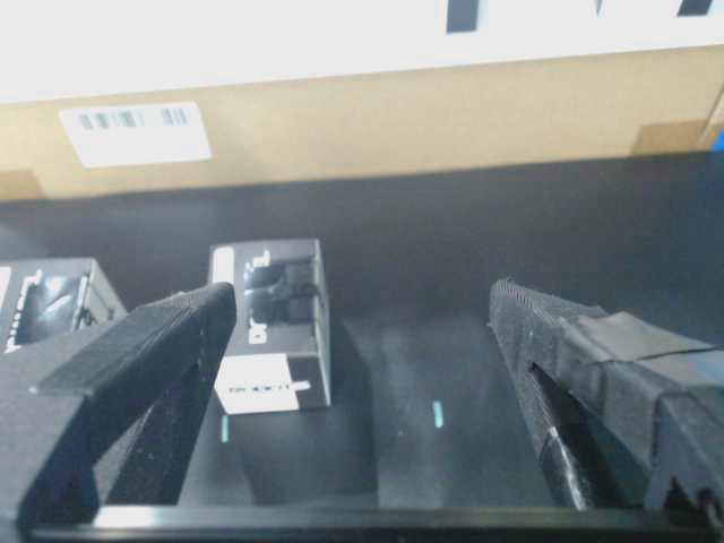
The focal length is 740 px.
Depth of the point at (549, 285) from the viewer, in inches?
14.5 in

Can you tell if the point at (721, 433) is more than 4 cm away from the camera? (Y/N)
Y

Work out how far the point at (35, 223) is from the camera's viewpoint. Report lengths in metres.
0.407 m

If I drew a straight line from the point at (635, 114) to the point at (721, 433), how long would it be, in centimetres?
34.2 cm

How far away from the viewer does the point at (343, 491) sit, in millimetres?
315 mm

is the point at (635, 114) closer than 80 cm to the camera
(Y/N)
Y

